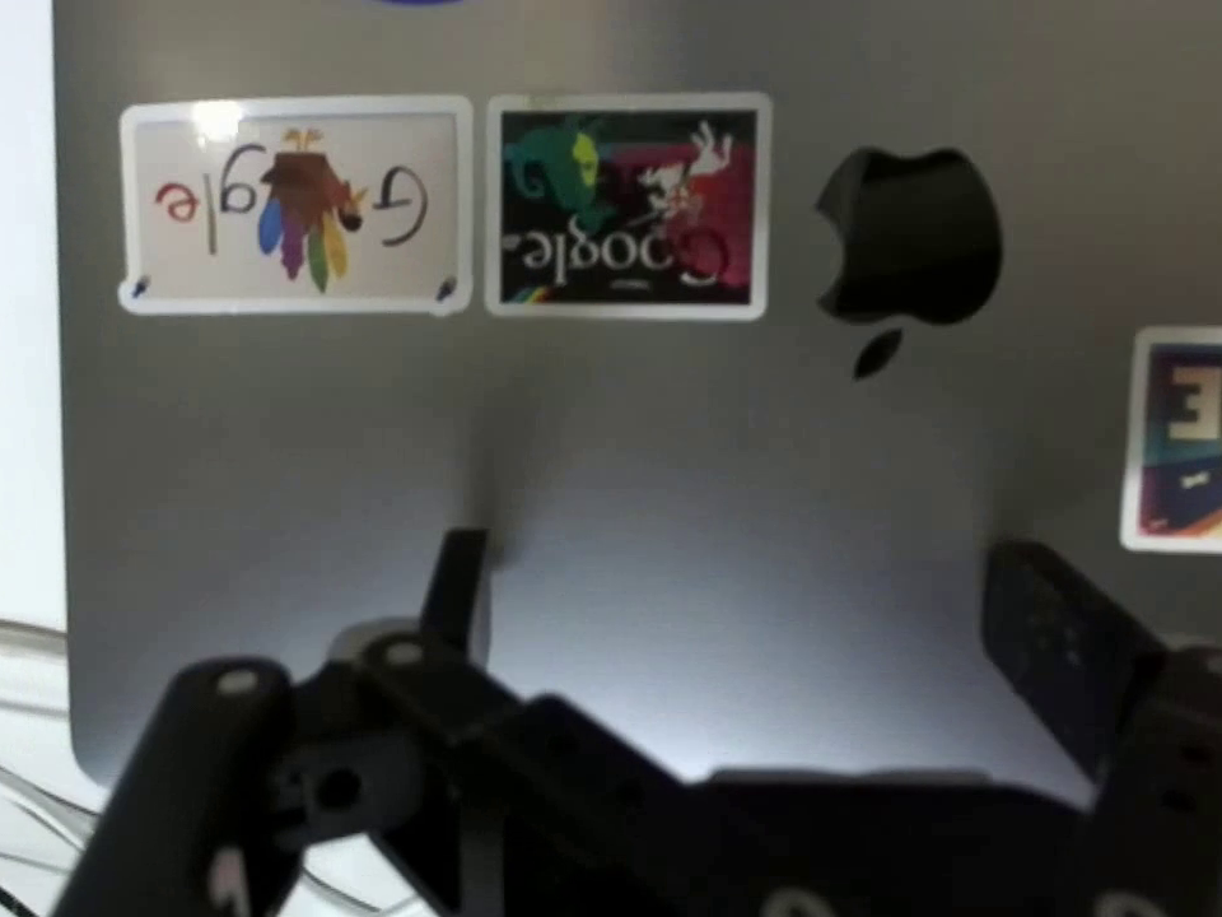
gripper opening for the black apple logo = 0.026 metres
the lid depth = 0.163 metres
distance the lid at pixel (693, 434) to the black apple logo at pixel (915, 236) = 0.049 metres
